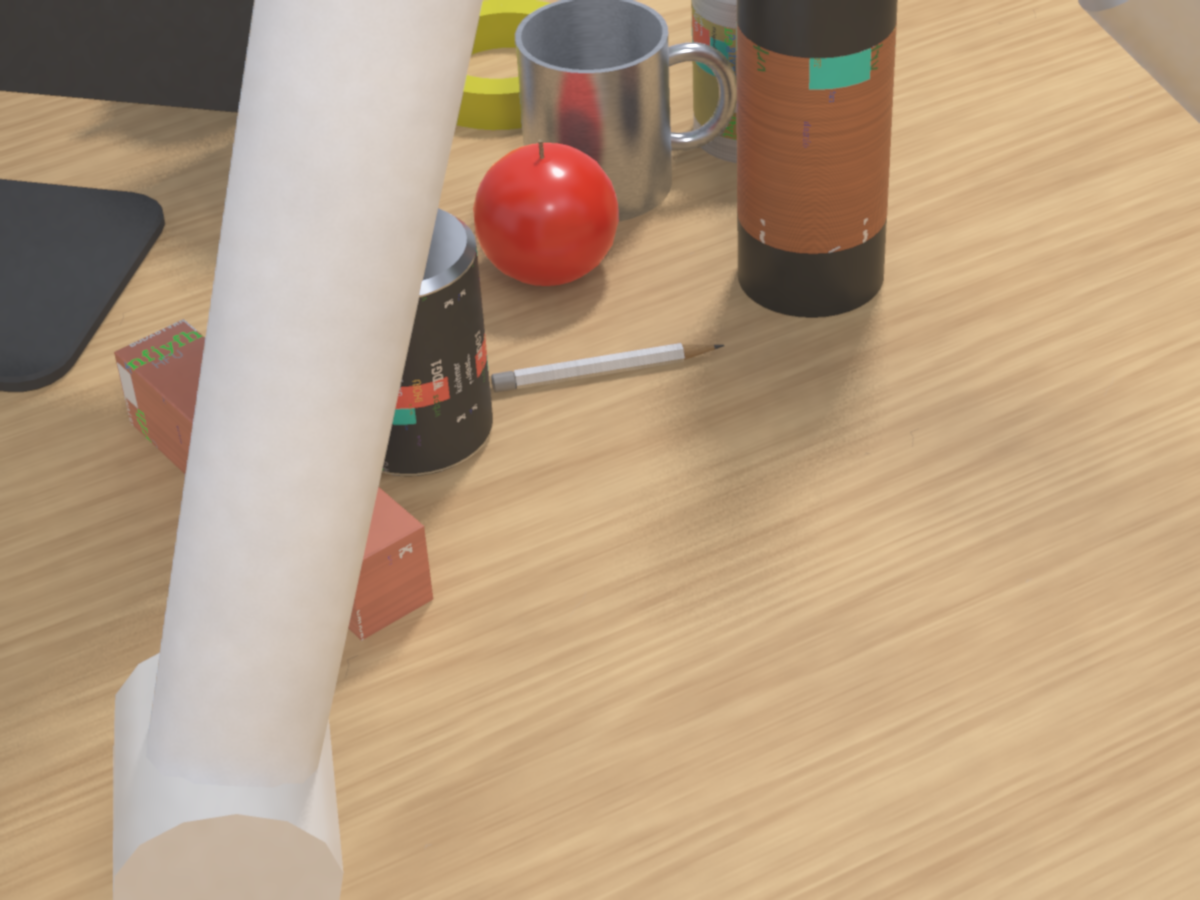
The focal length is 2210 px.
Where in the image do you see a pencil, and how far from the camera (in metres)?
(597, 366), 1.086 metres

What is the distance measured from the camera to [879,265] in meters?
1.124

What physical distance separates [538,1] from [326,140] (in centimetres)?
83.7

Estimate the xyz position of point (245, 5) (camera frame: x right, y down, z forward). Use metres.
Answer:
(-0.163, -0.204, 1.017)

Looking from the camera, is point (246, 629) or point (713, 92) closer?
point (246, 629)

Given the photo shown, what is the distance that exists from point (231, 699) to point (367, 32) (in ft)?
0.710

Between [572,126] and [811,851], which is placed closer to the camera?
[811,851]

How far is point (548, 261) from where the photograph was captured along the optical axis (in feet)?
3.656

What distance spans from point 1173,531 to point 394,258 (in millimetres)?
545

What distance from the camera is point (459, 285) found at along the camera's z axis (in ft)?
3.224

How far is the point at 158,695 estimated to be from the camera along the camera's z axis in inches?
25.65

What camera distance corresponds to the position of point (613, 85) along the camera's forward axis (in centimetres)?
113.9

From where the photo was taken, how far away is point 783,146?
106.0 cm

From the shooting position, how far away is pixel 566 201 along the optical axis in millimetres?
1106

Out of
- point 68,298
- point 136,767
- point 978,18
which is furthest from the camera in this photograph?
point 978,18

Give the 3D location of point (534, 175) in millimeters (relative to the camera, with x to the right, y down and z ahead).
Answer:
(-33, -138, 1109)

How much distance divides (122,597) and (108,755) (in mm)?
94

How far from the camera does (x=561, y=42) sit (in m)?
1.204
